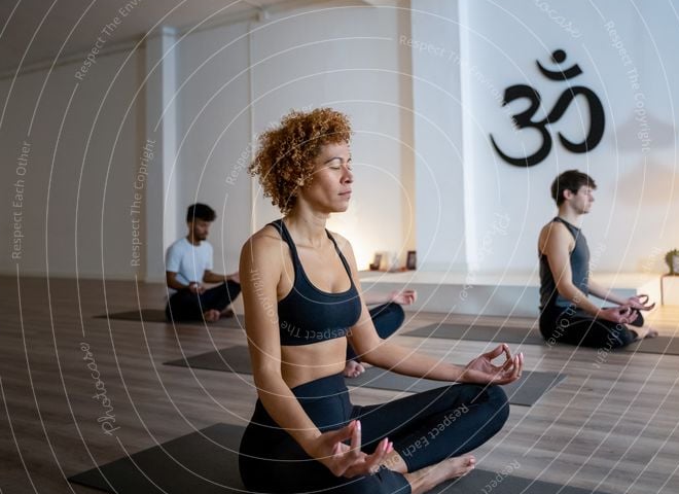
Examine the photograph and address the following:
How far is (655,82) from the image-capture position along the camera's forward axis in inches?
252

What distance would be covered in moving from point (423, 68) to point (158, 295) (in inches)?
154

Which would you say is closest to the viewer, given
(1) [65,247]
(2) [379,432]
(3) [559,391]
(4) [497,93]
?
(2) [379,432]

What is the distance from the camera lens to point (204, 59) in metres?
9.60

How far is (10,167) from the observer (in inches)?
478

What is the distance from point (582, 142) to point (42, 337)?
5157mm

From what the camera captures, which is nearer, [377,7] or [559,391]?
[559,391]

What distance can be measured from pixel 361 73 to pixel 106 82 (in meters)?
4.52

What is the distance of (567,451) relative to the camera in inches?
91.9

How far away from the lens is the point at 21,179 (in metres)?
11.7

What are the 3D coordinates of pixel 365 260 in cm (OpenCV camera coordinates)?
(32, 17, 827)

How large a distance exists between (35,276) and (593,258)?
8.87m

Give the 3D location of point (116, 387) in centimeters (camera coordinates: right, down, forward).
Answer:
(-111, 70, 341)

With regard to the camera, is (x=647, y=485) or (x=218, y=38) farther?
(x=218, y=38)

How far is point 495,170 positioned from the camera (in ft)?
23.9

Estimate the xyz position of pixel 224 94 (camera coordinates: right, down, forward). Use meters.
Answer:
(-1.58, -2.11, 9.52)

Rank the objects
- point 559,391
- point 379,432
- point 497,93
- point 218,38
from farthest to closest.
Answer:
point 218,38, point 497,93, point 559,391, point 379,432

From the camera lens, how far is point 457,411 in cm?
194

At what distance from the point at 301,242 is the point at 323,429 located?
51 cm

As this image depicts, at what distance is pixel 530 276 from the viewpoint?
6679 millimetres

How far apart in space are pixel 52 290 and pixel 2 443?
6.81m

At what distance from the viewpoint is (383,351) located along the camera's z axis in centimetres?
205

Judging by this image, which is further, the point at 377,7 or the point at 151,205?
the point at 151,205
